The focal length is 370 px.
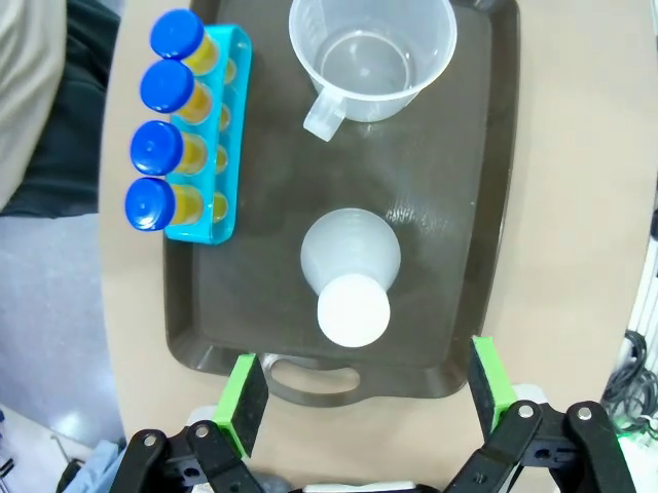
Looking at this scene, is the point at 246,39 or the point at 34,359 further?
the point at 34,359

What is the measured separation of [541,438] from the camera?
0.081m

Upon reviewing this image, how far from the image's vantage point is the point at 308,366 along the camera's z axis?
13.80 inches

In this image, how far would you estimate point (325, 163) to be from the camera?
310mm

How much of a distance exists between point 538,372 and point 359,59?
0.364 m

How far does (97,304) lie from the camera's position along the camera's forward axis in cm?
134.3

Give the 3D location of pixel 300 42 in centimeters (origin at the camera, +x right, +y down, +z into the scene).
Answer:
(-1.8, -12.2, 19.3)

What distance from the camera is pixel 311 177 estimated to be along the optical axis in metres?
0.312

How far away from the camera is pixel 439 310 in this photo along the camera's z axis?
1.101 ft

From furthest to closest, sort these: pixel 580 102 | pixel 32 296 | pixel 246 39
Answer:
pixel 32 296, pixel 580 102, pixel 246 39

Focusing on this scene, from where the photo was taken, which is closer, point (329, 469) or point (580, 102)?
point (580, 102)

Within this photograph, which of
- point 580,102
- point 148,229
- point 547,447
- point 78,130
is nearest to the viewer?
point 547,447

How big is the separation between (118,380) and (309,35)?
410 mm

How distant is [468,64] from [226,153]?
0.224 m

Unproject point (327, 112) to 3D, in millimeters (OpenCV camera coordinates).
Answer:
(-3, -82, 209)

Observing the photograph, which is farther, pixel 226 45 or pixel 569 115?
pixel 569 115

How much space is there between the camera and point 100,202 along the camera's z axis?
0.327 metres

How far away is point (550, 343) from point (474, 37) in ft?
1.037

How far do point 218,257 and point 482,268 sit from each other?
237mm

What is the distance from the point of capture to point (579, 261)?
32.5 centimetres

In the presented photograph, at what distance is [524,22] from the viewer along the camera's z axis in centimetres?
27.5

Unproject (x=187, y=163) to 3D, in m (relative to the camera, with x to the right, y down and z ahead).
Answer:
(-0.099, -0.061, 0.239)

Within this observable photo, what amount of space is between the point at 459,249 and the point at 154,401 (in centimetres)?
36.9
